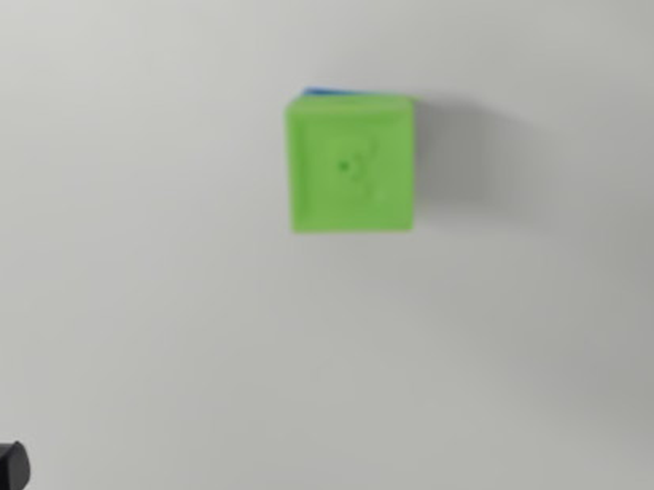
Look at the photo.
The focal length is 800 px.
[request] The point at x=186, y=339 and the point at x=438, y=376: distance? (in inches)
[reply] 6.0 inches
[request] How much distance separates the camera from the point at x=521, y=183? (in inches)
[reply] 17.7 inches
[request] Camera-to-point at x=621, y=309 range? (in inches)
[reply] 18.3 inches
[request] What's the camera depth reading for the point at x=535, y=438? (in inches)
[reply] 19.2 inches
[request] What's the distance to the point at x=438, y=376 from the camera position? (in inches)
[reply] 18.9 inches
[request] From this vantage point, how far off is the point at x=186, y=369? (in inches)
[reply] 19.2 inches
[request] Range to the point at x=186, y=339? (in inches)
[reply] 19.0 inches
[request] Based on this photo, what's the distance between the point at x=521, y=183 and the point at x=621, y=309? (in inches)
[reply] 3.8 inches
